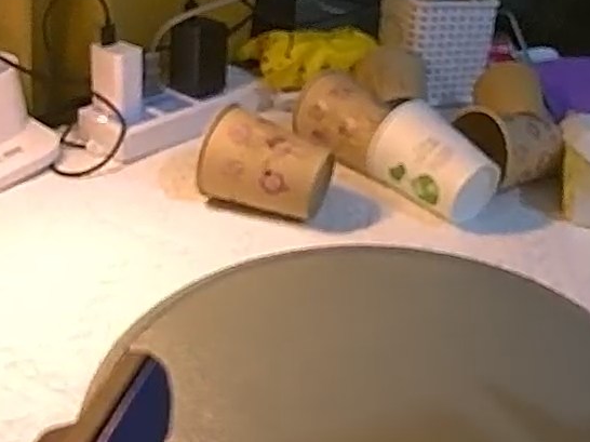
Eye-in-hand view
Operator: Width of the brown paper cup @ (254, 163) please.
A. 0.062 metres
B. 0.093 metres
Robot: A
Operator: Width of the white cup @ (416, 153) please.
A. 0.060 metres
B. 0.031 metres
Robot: A
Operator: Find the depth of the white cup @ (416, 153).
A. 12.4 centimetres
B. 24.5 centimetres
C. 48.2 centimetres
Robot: C
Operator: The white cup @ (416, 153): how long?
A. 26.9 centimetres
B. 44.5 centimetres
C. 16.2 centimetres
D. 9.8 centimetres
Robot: D
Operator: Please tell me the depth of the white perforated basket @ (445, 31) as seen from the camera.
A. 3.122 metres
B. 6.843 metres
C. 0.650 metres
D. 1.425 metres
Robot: C
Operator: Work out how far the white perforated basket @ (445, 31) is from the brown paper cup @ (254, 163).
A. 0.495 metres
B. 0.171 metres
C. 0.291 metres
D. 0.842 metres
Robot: C
